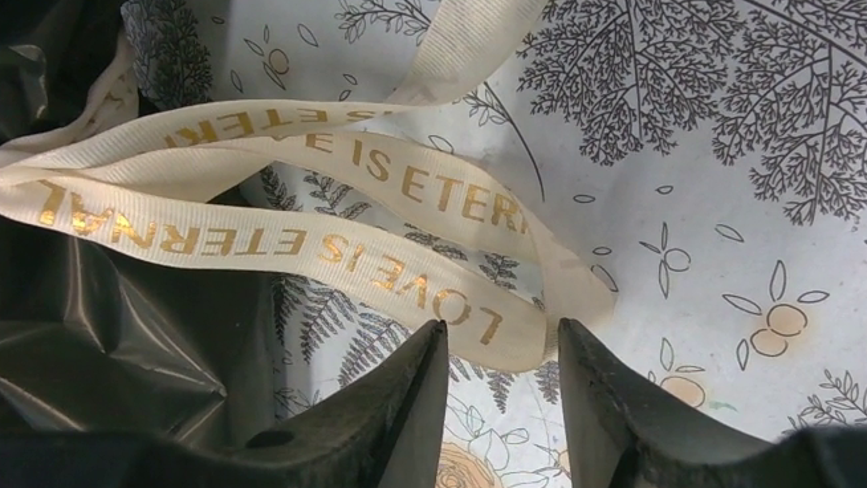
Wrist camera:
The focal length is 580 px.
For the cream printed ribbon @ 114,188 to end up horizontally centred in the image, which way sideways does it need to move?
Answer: right
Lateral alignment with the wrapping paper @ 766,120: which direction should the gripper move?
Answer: right
